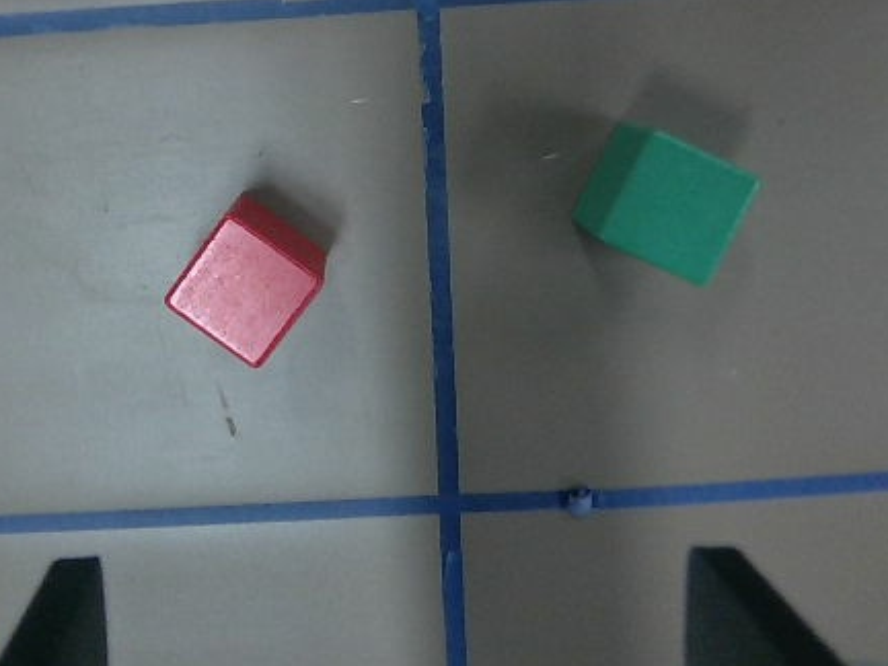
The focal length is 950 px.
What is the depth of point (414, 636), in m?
0.475
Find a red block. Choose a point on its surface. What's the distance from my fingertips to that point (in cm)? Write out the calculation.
Where the fingertips would meet: pixel (387, 571), depth ≈ 16.0 cm
Red block: pixel (255, 272), depth ≈ 38.7 cm
Forward = object depth - fingertip depth = 38.7 - 16.0 = 22.7 cm
Right of the fingertips ≈ -3.6 cm
Down from the fingertips ≈ -4.0 cm
Distance = √(forward² + right² + down²) = √(22.7² + (-3.6)² + (-4.0)²) = 23.3 cm
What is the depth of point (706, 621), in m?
0.138
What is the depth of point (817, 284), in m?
0.435
